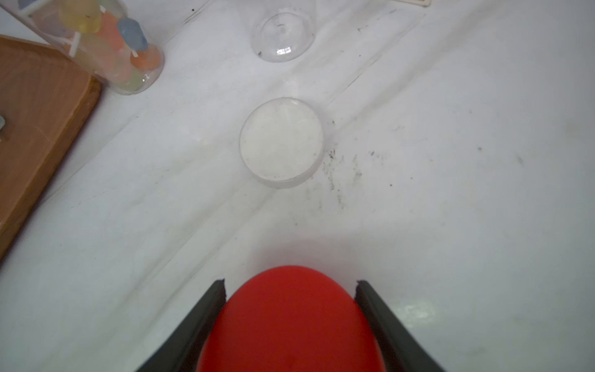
Could you tell me how far apart the spot at pixel 277,32 and the spot at pixel 112,75 really are?
[A] 8.0 cm
[B] 21.3 cm
[C] 13.0 cm
=> C
How far off is the spot at pixel 191,333 from the spot at pixel 469,342?
[A] 12.2 cm
[B] 29.1 cm
[C] 18.8 cm
=> A
Let me know the depth of the spot at pixel 406,122.
[A] 6.8 cm
[B] 49.1 cm
[C] 13.1 cm
[D] 25.3 cm
=> C
Which is further off, the spot at pixel 191,333 or the spot at pixel 277,32?
[A] the spot at pixel 277,32
[B] the spot at pixel 191,333
=> A
In this photo, does the spot at pixel 206,257 lie less than 23 cm from the point the shot was taken from?
[A] No
[B] Yes
=> B
Which would the camera see as farther away: the spot at pixel 492,92 or the spot at pixel 469,342?
[A] the spot at pixel 469,342
[B] the spot at pixel 492,92
=> B
